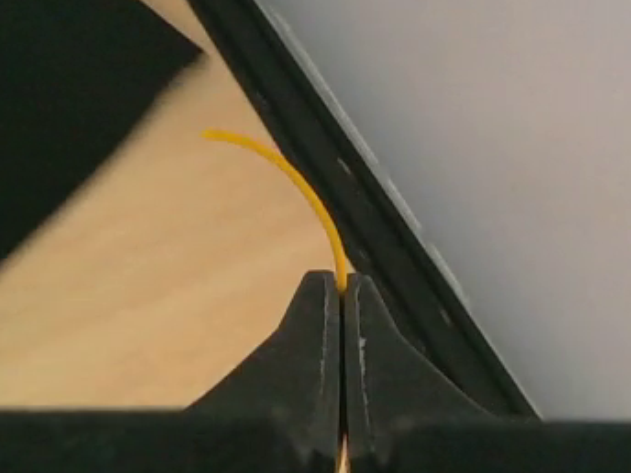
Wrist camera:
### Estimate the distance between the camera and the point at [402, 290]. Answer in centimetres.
Roughly 48.6 centimeters.

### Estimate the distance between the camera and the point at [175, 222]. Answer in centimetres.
Roughly 47.2 centimeters.

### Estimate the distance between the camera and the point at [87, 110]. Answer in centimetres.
Roughly 47.5 centimeters.

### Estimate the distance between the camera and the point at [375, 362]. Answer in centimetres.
Roughly 9.5 centimeters.

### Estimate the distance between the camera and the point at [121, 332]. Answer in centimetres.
Roughly 44.0 centimeters.

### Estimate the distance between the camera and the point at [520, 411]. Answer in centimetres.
Roughly 47.6 centimeters.

